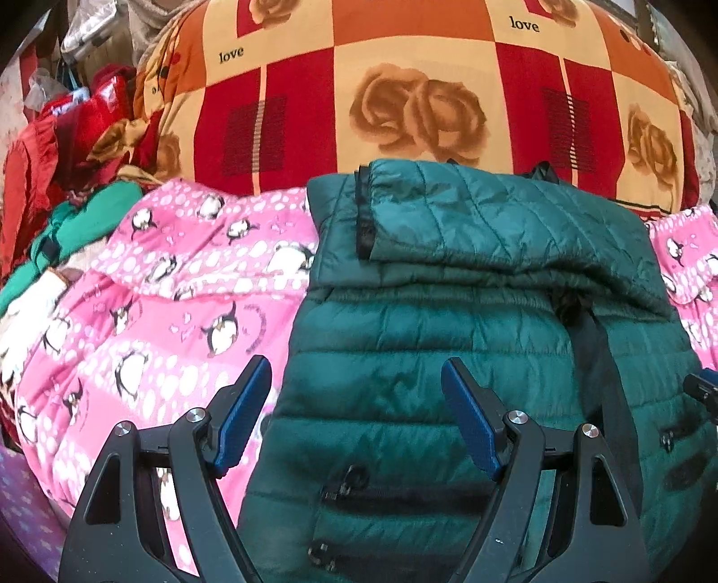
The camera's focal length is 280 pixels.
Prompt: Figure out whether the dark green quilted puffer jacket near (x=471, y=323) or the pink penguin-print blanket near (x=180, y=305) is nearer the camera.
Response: The nearer one is the dark green quilted puffer jacket.

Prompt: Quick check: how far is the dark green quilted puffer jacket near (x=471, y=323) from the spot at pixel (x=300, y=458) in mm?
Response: It's about 139 millimeters.

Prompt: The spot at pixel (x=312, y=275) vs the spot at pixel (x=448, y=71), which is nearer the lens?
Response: The spot at pixel (x=312, y=275), I think.

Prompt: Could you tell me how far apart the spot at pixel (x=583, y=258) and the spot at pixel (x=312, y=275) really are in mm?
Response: Just about 217 millimeters.

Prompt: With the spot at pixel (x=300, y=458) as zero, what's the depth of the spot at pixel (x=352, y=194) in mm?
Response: Just about 124 millimeters.

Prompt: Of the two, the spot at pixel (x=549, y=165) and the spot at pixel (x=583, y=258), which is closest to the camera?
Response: Pretty sure it's the spot at pixel (x=583, y=258).

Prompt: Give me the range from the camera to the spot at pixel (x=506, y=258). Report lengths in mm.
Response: Estimated at 176 millimeters.

